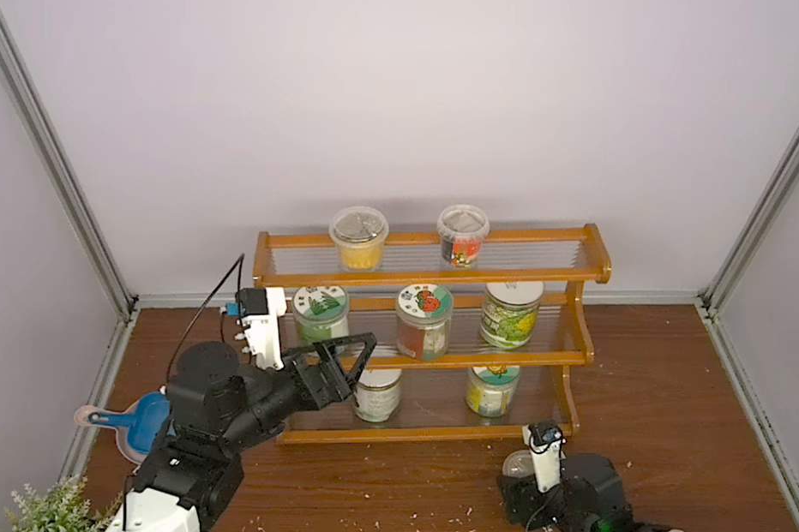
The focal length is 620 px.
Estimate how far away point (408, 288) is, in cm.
91.6
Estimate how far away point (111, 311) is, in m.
1.264
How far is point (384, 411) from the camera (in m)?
1.015
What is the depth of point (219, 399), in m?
0.569
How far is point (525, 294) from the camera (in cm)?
89.1
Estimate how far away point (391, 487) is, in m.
0.979
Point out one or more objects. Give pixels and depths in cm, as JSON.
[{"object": "red seed cup", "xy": [462, 227], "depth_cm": 84.1}, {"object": "yellow seed cup", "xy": [358, 231], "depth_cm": 83.7}, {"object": "strawberry lid seed jar", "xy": [424, 309], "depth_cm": 88.8}, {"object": "small green potted plant", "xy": [41, 521], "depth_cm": 75.7}, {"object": "teal-lid jar", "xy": [490, 391], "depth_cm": 99.4}]
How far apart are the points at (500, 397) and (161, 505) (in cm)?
59.7
